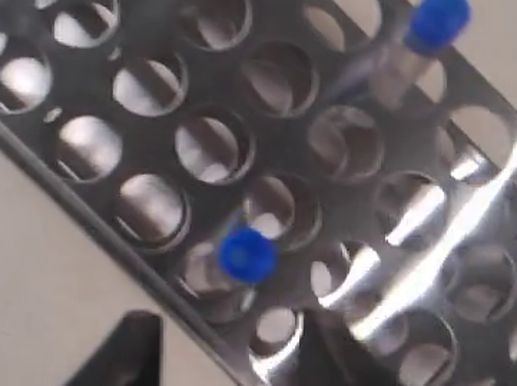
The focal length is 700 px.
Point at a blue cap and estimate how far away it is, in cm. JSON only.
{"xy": [248, 255], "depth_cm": 15.7}
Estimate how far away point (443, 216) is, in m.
0.199
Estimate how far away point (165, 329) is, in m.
0.273
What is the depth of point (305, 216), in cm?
19.8
